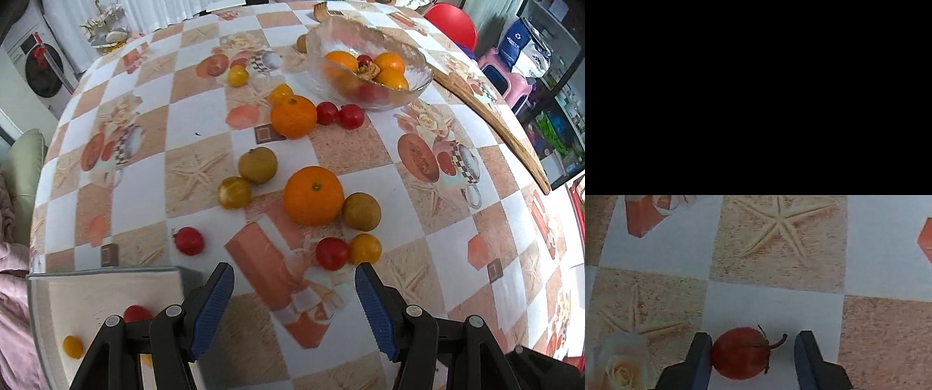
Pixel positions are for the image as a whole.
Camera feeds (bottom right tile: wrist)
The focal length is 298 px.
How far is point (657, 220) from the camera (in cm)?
15.1
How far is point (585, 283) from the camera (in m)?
0.145
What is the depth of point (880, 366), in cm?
12.0
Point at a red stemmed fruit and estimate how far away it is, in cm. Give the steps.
Position in the image: (740, 354)
Edge pixels: (749, 326), (749, 379)
Span in pixels = 379 - 326 = 53 px
True span ≈ 2.2 cm
Depth = focal length * true span / span in pixels = 298 * 2.2 / 53 = 12.4 cm
